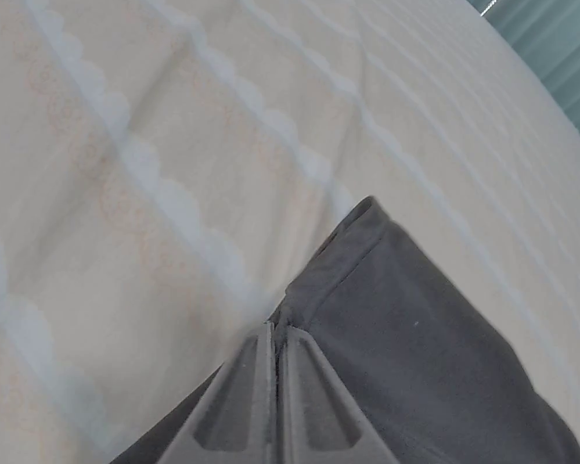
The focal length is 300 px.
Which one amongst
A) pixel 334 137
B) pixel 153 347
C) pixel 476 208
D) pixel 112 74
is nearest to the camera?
pixel 153 347

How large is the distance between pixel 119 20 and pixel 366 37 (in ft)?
0.787

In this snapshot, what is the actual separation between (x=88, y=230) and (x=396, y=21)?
0.430 meters

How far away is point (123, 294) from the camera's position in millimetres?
105

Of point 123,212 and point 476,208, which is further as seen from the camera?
point 476,208

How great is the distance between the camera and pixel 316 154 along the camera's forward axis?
172 mm

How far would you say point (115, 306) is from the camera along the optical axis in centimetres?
10.3

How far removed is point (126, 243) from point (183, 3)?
0.589 ft

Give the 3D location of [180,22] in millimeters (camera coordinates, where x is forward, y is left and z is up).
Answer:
(162, 74, 138)

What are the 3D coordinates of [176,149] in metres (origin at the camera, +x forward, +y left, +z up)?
(0.133, 0.054, 0.038)

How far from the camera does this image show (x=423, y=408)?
0.139 meters

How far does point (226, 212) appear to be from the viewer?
5.31 inches

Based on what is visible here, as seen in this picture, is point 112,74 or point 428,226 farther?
point 428,226

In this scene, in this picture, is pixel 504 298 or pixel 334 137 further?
pixel 504 298

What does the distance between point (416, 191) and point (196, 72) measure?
0.543 ft

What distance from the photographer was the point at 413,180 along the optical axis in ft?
0.674

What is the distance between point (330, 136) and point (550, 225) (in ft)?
1.108

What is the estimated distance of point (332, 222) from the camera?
16.0cm

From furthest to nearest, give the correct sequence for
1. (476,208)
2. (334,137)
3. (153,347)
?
(476,208), (334,137), (153,347)

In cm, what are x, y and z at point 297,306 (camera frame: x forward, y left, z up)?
(12.5, -0.3, -3.1)

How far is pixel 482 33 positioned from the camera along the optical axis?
64.0 centimetres

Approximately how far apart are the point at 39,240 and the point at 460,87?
44.1cm

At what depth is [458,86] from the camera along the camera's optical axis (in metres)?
0.332
